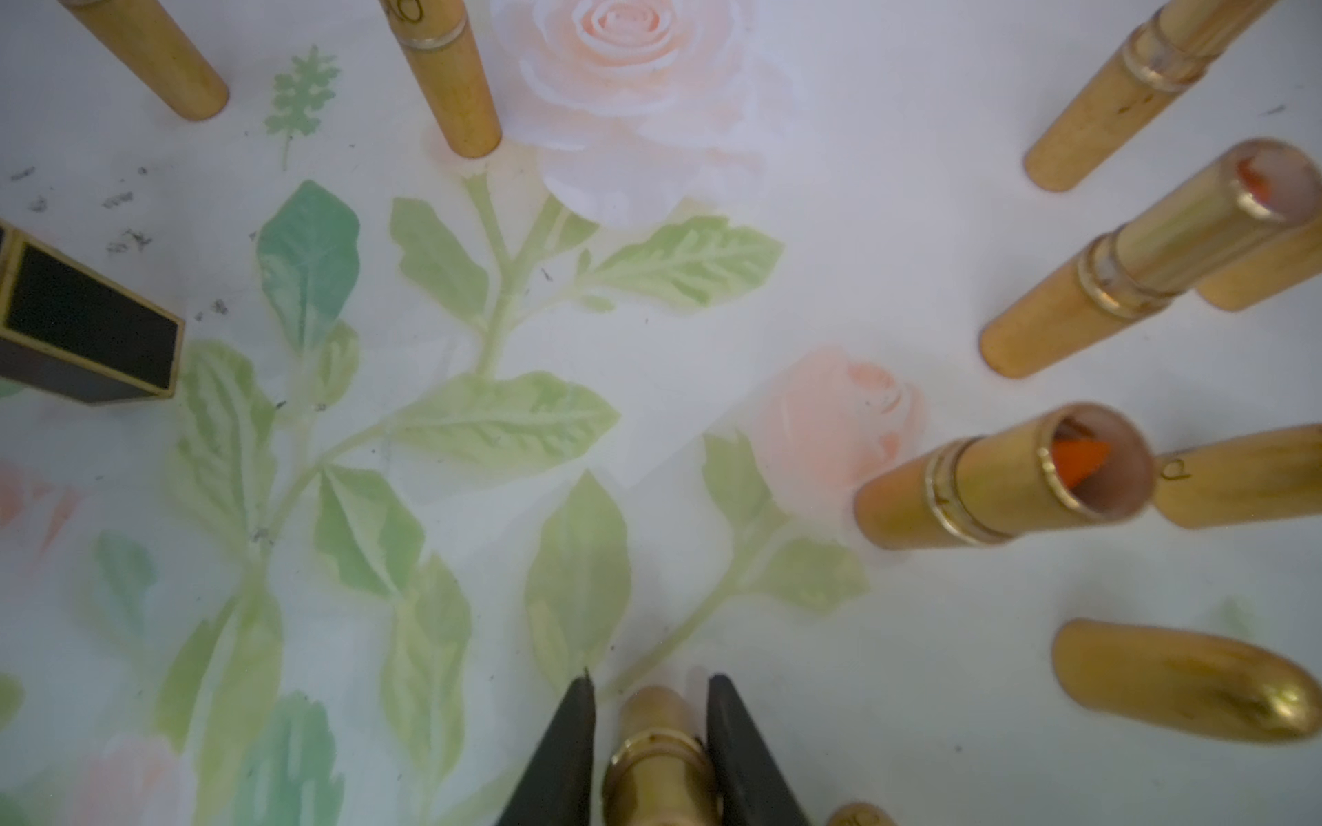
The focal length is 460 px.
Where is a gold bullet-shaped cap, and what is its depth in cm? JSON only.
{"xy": [658, 787], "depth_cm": 6.5}
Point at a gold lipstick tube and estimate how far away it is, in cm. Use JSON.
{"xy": [1126, 290], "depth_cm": 9.7}
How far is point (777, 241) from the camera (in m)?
0.141
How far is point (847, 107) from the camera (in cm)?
15.4
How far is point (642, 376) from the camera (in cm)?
13.0
